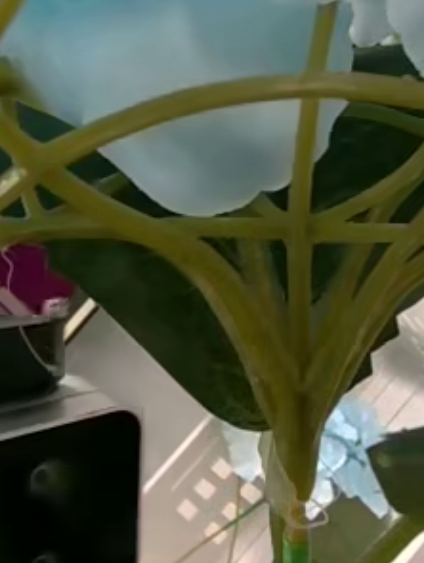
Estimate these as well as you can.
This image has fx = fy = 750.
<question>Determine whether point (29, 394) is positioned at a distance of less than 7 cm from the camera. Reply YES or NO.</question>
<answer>NO</answer>
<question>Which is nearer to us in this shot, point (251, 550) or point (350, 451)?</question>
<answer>The nearer one is point (350, 451).</answer>
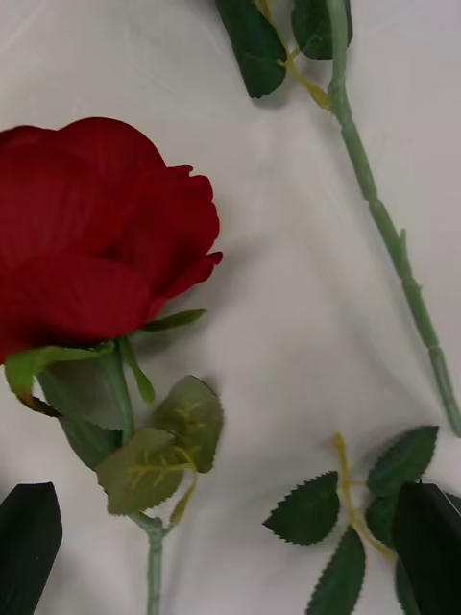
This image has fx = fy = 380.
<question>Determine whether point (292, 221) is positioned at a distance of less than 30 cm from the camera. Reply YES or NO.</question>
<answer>YES</answer>
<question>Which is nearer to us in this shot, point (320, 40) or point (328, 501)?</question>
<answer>The nearer one is point (320, 40).</answer>
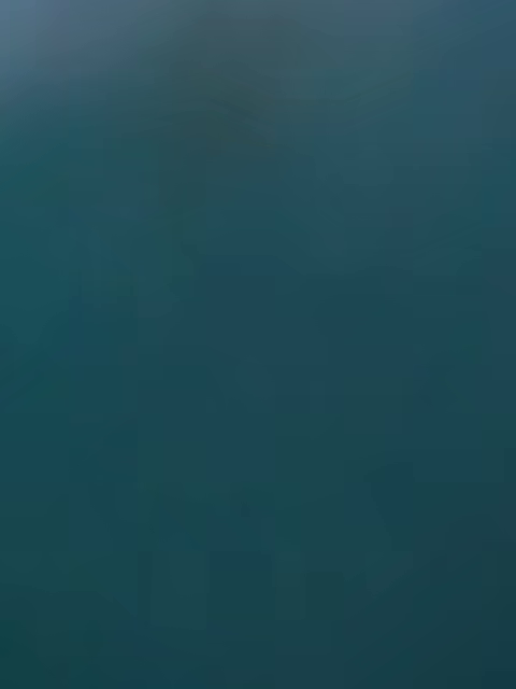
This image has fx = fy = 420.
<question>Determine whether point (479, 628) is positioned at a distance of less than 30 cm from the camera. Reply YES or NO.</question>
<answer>YES</answer>
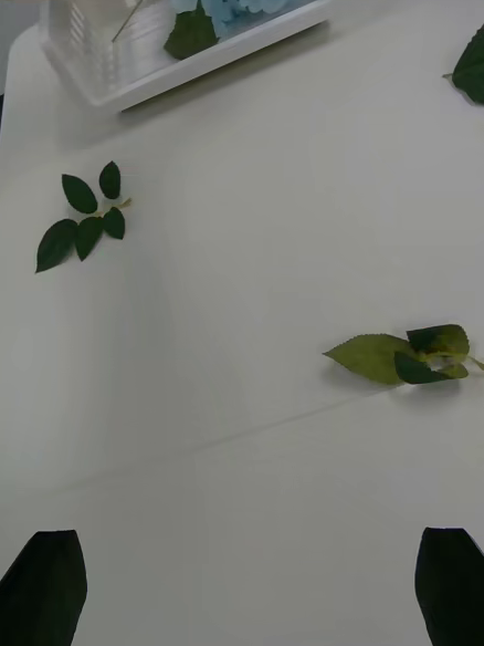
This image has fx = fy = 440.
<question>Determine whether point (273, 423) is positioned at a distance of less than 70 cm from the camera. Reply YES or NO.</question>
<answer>YES</answer>
